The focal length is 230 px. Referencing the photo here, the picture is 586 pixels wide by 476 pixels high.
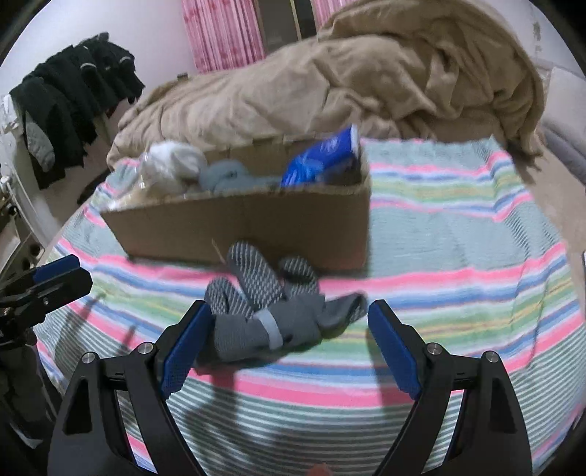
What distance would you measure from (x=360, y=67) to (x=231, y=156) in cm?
26.8

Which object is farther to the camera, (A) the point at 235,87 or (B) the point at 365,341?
(A) the point at 235,87

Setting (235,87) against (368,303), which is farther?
(235,87)

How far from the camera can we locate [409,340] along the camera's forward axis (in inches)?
2.91

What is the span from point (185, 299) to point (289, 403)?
115mm

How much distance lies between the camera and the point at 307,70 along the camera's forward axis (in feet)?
0.998

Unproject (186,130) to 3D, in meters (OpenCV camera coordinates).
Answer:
(-0.239, -0.254, 0.441)

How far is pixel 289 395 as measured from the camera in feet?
0.357

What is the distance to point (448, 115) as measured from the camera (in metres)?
0.277

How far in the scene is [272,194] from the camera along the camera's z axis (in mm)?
125

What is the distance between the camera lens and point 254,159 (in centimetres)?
23.5

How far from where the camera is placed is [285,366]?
0.122 metres

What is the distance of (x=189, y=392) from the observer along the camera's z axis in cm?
11.3

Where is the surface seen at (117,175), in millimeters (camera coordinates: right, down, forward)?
(-396, -149, 392)

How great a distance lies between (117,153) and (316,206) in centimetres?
84.6

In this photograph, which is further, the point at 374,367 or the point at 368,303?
the point at 368,303

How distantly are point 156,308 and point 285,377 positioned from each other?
11.8 centimetres
